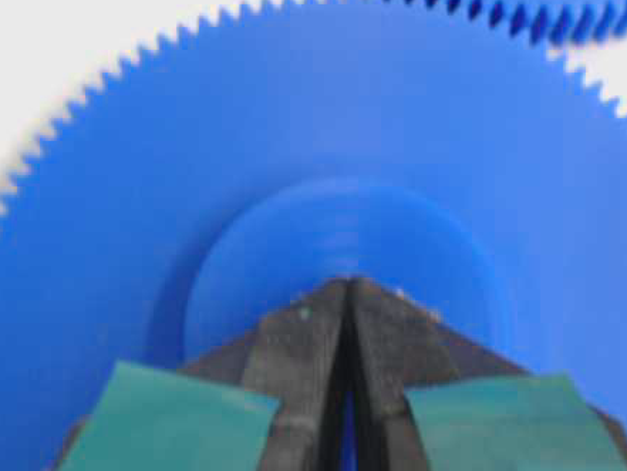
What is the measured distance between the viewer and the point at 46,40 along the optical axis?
0.180 meters

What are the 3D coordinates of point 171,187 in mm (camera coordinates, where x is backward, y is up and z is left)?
(-170, 9, 27)

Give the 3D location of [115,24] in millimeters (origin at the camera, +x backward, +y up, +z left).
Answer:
(-180, 42, 39)

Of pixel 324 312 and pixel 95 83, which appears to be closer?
pixel 324 312

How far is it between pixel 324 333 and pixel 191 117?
68mm

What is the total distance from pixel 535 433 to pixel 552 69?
0.108 meters

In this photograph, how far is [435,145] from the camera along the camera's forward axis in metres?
0.171

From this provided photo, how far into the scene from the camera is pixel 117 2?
18.1cm

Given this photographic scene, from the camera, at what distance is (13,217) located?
0.554 ft

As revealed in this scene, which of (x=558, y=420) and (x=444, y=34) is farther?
(x=444, y=34)

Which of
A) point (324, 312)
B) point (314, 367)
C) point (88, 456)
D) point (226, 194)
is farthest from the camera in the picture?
point (226, 194)

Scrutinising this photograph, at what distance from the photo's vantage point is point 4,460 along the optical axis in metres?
0.152

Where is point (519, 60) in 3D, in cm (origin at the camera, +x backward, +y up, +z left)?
(-17.4, 3.3, -3.9)

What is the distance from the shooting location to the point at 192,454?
77 millimetres

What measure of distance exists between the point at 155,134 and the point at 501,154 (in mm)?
65

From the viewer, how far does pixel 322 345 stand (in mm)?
114

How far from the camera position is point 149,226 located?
166 mm

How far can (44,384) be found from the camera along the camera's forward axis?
0.157m

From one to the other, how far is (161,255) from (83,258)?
0.016m

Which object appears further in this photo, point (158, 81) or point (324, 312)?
point (158, 81)

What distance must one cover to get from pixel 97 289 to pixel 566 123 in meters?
0.092

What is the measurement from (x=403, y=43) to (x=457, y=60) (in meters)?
0.011

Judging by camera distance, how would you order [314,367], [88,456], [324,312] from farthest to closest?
[324,312], [314,367], [88,456]
